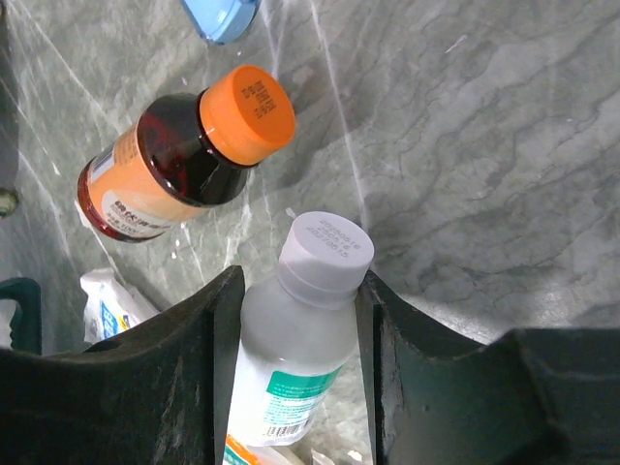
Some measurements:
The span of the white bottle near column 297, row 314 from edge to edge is 4.1 centimeters.
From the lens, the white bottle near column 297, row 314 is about 12.5 centimeters away.
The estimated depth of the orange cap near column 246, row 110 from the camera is 11.4 centimeters.
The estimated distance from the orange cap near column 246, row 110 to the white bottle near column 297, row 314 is 6.6 centimeters.
